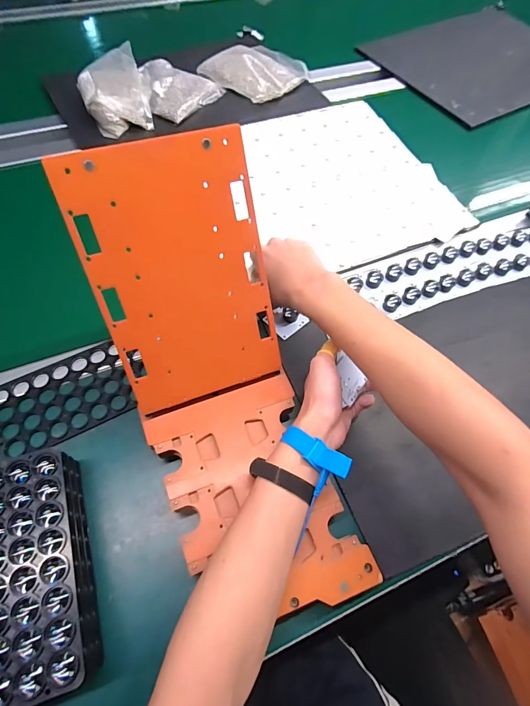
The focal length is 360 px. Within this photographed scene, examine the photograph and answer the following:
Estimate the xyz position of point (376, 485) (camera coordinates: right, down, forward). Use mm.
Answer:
(125, 154, 399)

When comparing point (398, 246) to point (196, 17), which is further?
point (196, 17)

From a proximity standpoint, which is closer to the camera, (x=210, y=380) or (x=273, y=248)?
(x=210, y=380)

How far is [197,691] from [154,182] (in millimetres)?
380

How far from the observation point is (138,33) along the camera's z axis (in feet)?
3.43

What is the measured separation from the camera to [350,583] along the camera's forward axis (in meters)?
0.32

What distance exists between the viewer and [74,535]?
1.013 ft

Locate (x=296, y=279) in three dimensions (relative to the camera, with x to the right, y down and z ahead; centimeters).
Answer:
(3.3, -7.5, 40.1)

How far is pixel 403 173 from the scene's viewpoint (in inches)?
26.82

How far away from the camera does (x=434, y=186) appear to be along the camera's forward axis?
67.5 cm

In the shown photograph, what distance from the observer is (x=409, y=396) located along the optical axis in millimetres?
304

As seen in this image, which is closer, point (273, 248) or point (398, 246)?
point (273, 248)

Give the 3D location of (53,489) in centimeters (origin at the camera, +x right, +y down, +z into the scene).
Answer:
(-20.0, 13.1, 32.0)

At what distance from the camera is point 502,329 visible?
0.50 meters

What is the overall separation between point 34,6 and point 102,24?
0.15 m

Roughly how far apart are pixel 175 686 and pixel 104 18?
4.498ft

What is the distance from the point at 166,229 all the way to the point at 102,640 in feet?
1.24

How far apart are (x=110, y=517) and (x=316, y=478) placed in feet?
0.71

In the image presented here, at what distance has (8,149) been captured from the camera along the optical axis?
0.66 metres

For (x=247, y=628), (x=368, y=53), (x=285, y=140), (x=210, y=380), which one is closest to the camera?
(x=247, y=628)

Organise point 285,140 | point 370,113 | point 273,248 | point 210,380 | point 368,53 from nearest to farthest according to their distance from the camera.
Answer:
point 210,380 < point 273,248 < point 285,140 < point 370,113 < point 368,53

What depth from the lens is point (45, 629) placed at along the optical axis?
261 mm

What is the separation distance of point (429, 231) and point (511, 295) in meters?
0.16
